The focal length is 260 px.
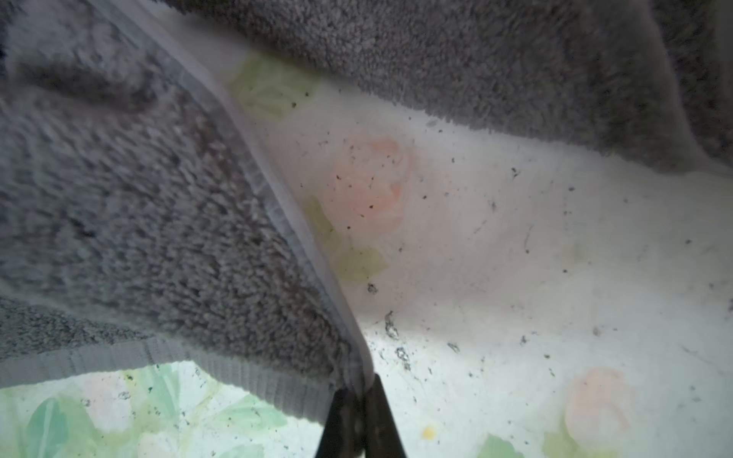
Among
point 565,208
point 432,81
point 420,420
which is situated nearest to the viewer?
point 432,81

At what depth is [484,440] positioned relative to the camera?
139 millimetres

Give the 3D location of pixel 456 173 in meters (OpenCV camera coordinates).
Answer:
(0.045, -0.030, 0.121)

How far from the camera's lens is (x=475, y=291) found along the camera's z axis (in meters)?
0.13

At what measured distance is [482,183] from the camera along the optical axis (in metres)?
0.12

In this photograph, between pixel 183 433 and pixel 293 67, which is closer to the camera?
pixel 293 67

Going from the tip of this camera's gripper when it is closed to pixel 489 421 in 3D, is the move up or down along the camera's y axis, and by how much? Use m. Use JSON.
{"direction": "down", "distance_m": 0.039}

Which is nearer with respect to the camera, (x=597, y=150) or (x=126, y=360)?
(x=597, y=150)

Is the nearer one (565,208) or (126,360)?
(565,208)

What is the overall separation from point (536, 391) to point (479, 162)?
0.375 feet

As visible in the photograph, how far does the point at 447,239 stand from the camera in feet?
0.41

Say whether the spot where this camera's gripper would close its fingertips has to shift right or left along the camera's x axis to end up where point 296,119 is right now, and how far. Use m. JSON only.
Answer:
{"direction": "left", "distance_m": 0.029}

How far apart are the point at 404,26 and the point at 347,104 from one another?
0.04 metres

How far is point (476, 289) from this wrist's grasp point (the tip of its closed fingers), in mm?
74

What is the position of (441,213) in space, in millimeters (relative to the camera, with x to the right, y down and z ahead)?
(40, -13, 124)

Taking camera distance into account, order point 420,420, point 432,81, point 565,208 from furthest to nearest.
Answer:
point 420,420 → point 565,208 → point 432,81

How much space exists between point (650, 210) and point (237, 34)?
0.20 m

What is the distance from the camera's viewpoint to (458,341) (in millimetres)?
132

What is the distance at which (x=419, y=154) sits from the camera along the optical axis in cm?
12.0

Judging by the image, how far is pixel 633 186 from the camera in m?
0.12

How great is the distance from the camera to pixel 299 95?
0.12 meters

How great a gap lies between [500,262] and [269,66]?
0.14 m

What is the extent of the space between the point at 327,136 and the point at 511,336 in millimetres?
130

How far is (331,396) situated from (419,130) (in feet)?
0.37

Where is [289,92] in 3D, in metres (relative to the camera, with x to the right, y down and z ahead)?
(-0.033, -0.065, 0.120)

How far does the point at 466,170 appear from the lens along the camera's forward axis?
0.12m

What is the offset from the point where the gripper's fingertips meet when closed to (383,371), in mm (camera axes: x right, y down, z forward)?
(14, 14, 42)
